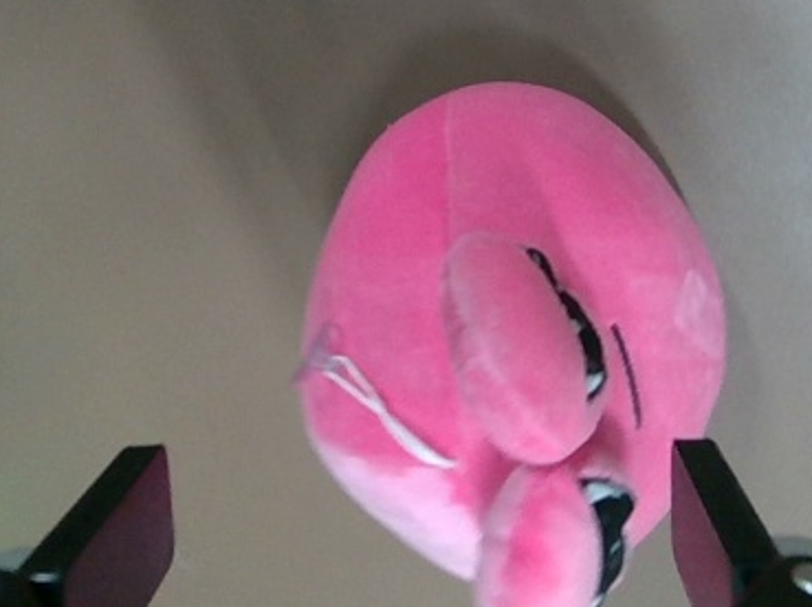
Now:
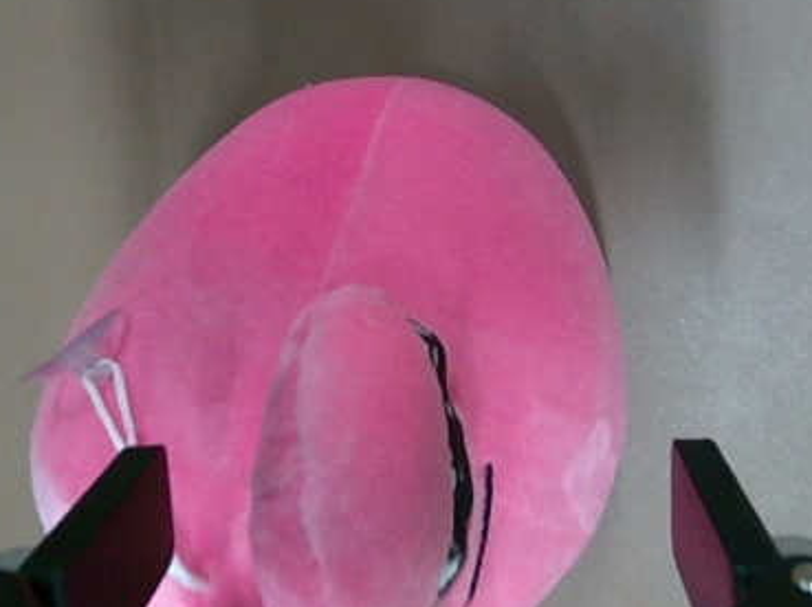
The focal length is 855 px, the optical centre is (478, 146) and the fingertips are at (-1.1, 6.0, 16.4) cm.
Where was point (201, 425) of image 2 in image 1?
[412, 367]
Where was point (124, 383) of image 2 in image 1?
[353, 365]
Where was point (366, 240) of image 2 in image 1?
[469, 209]
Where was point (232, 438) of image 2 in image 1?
[435, 366]
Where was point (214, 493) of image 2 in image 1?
[438, 404]
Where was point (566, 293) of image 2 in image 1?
[624, 191]
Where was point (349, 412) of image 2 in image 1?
[488, 298]
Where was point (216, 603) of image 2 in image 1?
[470, 473]
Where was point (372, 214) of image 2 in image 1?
[466, 191]
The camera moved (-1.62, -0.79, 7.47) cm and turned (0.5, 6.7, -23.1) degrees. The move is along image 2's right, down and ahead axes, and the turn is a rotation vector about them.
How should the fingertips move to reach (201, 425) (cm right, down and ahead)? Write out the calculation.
Match in image 1: (412, 367)
Lens distortion: small
With the camera's turn undone = (412, 367) rotated by (-0.5, -6.7, 23.1) degrees = (227, 315)
Parallax in y = 315 - 425 = -110 px
Pixels from centre = 315 - 146 = 169 px
Depth = (focal length * move down - pixels from centre * move ahead) / parallax = (855 * (-0.79) - 169 * 7.47) / (-110) = (-675.45 - 1262.43) / (-110) = -1937.88 / (-110) = 17.6 cm
Right of the camera = (x - centre x) * depth / focal length = (201 - 478) * 17.6 / 855 = -5.7 cm
Down from the camera = (y - centre y) * depth / focal length = (425 - 146) * 17.6 / 855 = 5.7 cm
Offset = (right, down, depth) - fingertips = (-5.7, 5.7, 17.6) - (-1.1, 6.0, 16.4) = (-4.6, -0.3, 1.2) cm
Between the fingers? maybe
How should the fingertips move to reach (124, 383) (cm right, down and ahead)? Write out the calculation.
Match in image 1: (353, 365)
Lens distortion: small
With the camera's turn undone = (353, 365) rotated by (-0.5, -6.7, 23.1) degrees = (170, 290)
Parallax in y = 290 - 383 = -93 px
Pixels from centre = 290 - 146 = 144 px
Depth = (focal length * move down - pixels from centre * move ahead) / parallax = (855 * (-0.79) - 144 * 7.47) / (-93) = (-675.45 - 1075.68) / (-93) = -1751.13 / (-93) = 18.8 cm
Right of the camera = (x - centre x) * depth / focal length = (124 - 478) * 18.8 / 855 = -7.8 cm
Down from the camera = (y - centre y) * depth / focal length = (383 - 146) * 18.8 / 855 = 5.2 cm
Offset = (right, down, depth) - fingertips = (-7.8, 5.2, 18.8) - (-1.1, 6.0, 16.4) = (-6.7, -0.8, 2.4) cm
Between the fingers? no
